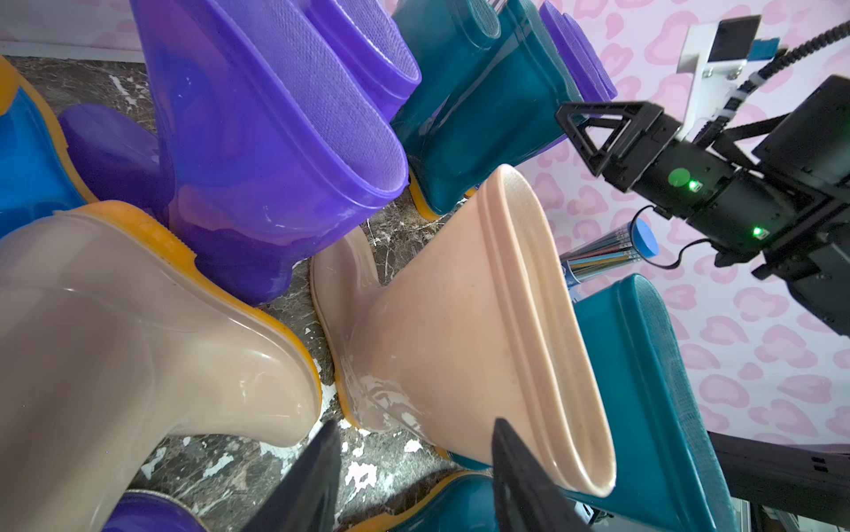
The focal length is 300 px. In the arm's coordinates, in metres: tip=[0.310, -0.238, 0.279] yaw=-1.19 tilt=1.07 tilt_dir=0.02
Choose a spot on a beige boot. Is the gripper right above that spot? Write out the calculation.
Beige boot: pixel (458, 348)
Spot straight below the gripper: (279, 437)
Offset right in the picture ≈ 0.063 m
Offset up in the picture ≈ 0.044 m
Picture right, in the arm's axes = (cos(yaw), sin(yaw)) = (cos(-1.19), sin(-1.19)) = (0.372, -0.928)
Picture up, in the arm's axes = (-sin(yaw), cos(yaw)) = (0.928, 0.372)
Move = offset right * picture right + offset up * picture up = 0.063 * (0.372, -0.928) + 0.044 * (0.928, 0.372) = (0.064, -0.042) m
New position = tip + move = (0.310, -0.238) + (0.064, -0.042) = (0.374, -0.280) m
Length of the move = sqrt(0.064^2 + (-0.042)^2) = 0.077 m
Lined up (within 0.02 m)? 0.077 >= 0.02, so no
